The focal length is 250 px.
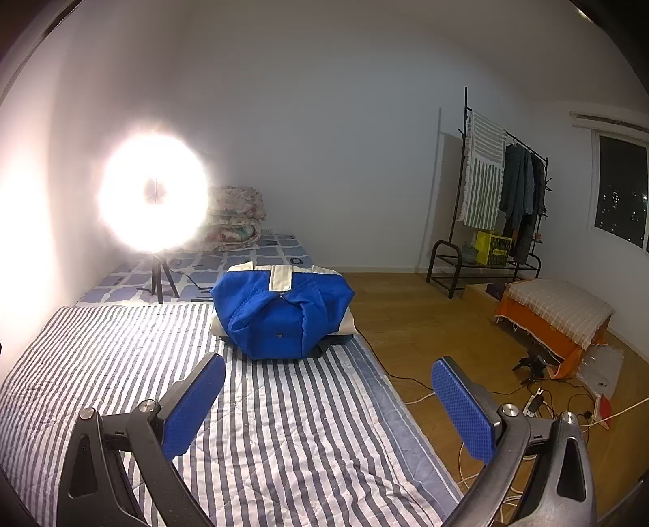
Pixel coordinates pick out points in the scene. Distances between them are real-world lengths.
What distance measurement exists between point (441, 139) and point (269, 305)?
194.2 cm

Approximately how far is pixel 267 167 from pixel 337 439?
159.1 centimetres

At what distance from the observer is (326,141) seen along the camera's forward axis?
1.516 metres

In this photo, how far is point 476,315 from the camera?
136.0 centimetres

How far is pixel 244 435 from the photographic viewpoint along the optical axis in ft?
1.006

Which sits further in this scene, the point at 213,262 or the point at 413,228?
the point at 413,228

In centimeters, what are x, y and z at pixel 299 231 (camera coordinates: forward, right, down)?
(173.5, -15.0, -31.9)

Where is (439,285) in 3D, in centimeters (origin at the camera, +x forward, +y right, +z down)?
(179.4, 93.1, 7.5)

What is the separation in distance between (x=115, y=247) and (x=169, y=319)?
830 millimetres

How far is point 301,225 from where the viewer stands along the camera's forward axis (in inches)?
67.74

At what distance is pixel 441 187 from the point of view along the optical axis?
1777 mm

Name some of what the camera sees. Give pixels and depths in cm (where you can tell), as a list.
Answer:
- striped quilt (121, 365): 38.4 cm
- tripod (154, 194): 57.0 cm
- orange-covered low bed (555, 316)
- clothes rack (458, 269): 152.8 cm

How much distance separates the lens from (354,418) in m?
0.368

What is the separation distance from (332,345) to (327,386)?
13.3cm

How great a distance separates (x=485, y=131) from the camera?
1.253 meters

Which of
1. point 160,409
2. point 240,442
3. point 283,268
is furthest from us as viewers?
point 283,268

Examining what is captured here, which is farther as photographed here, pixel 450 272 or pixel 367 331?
pixel 450 272

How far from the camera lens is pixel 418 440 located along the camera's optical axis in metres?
0.315
